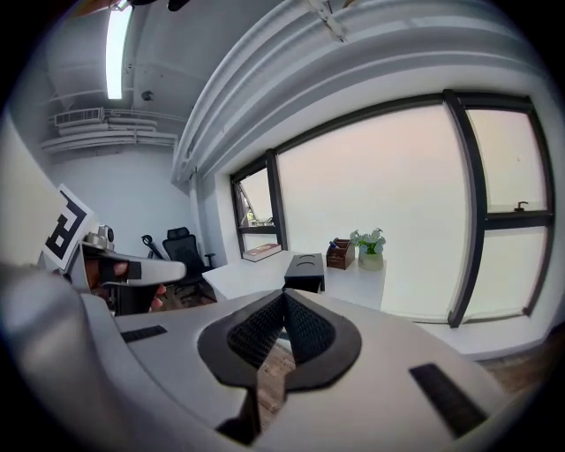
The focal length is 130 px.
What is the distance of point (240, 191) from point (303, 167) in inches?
46.56

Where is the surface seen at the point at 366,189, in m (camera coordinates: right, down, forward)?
(0.620, -0.268, 0.894)

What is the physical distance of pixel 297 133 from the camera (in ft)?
3.594

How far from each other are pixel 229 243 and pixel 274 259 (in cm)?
132.6

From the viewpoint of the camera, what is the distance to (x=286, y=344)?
0.847 feet

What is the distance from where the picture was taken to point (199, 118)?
0.857 meters

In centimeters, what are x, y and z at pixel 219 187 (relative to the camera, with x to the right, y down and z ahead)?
(-97.0, -55.8, 183.2)

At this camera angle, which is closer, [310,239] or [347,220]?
[347,220]

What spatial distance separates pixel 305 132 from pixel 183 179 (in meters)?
2.317

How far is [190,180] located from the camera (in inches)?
82.30

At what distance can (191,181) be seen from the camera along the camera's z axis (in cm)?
205.9

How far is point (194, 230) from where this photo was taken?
2330 mm

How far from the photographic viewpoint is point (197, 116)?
815 mm

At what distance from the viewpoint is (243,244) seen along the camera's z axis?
6.828 feet

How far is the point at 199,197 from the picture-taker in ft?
7.277

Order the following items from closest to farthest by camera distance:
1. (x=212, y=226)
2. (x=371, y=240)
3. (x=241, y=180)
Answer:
1. (x=371, y=240)
2. (x=241, y=180)
3. (x=212, y=226)

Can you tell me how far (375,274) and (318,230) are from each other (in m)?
0.761

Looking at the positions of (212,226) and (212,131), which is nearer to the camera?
(212,131)

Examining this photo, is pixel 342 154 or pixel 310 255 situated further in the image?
pixel 342 154

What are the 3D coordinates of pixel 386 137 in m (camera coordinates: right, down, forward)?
(0.737, -0.636, 0.720)

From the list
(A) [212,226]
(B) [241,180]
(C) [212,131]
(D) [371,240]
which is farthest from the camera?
(A) [212,226]

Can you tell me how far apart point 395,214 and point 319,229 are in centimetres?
65.2

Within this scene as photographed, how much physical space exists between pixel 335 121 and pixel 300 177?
592mm
